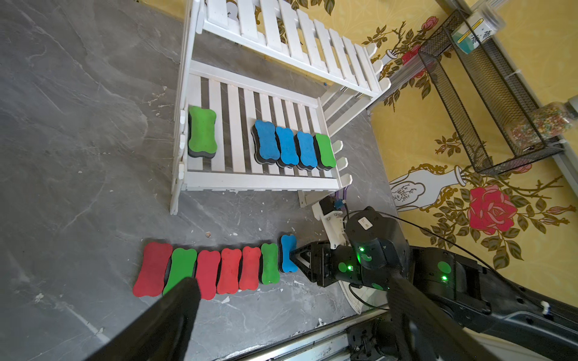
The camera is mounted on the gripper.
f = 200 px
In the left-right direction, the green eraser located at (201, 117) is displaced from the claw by 0.13 m left.
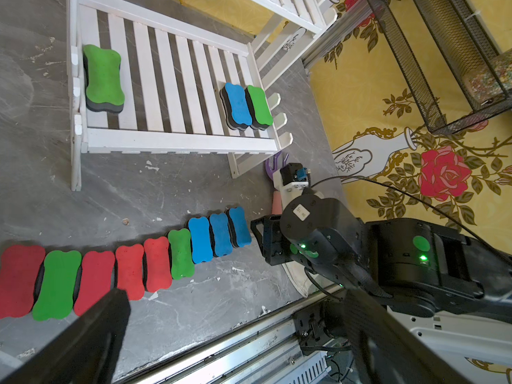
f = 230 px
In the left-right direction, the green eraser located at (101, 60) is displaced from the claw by 0.15 m left.
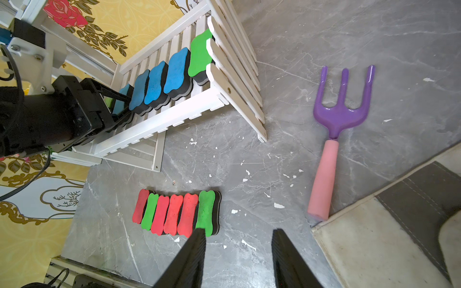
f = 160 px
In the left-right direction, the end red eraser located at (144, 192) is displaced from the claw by 0.22 m left.
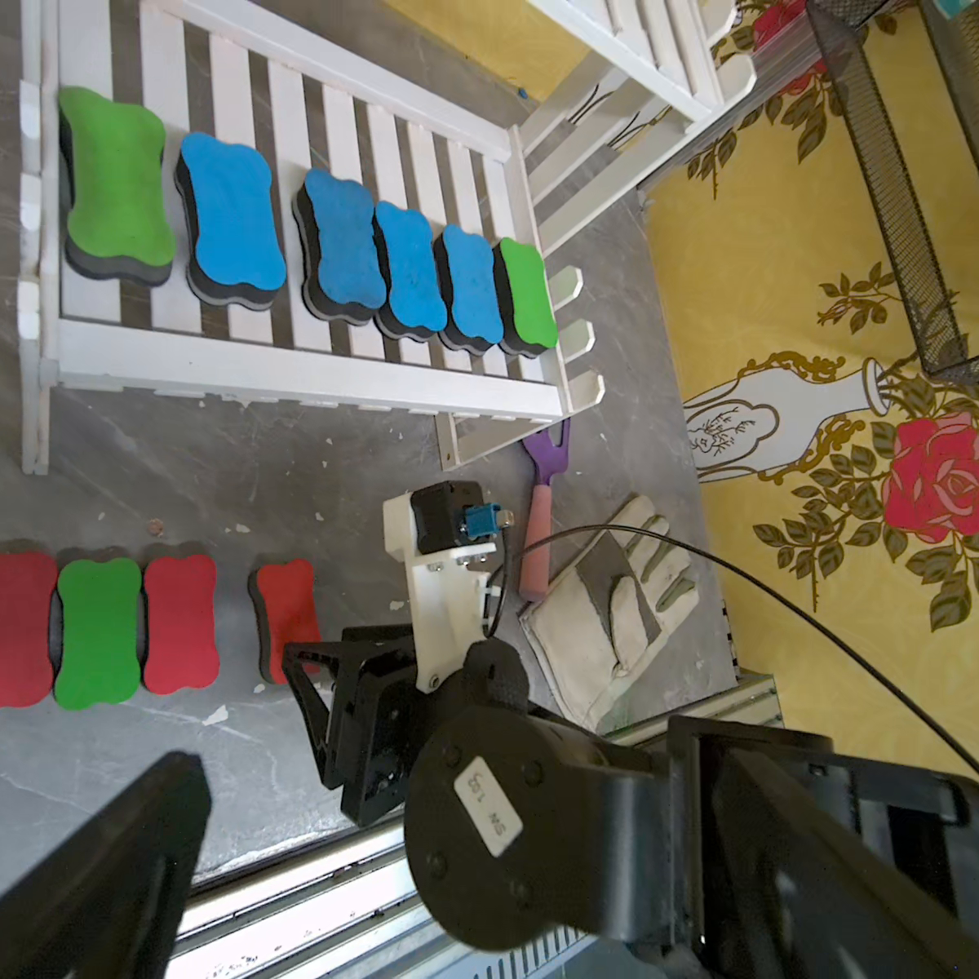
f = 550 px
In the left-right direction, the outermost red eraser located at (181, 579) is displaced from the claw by 0.16 m left.
